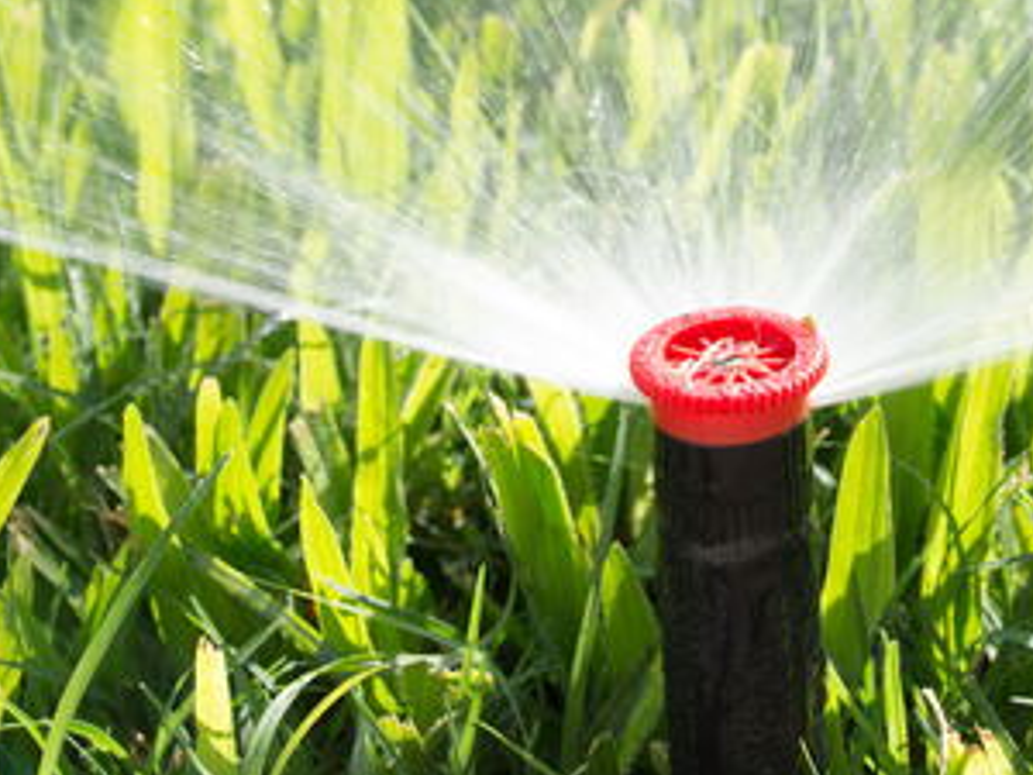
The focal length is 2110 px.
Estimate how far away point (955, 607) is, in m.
0.331
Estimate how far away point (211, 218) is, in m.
0.401
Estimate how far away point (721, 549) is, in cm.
25.9
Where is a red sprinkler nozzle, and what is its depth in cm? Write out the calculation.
Pixel: (728, 373)
Endpoints: (638, 380), (828, 366)
Size in pixels = √((828 − 638)² + (380 − 366)²) = 191 px
Physical size ≈ 2.3 cm
Depth = focal length × physical size ÷ size in pixels = 2110 × 2.3 ÷ 191 = 25.4 cm
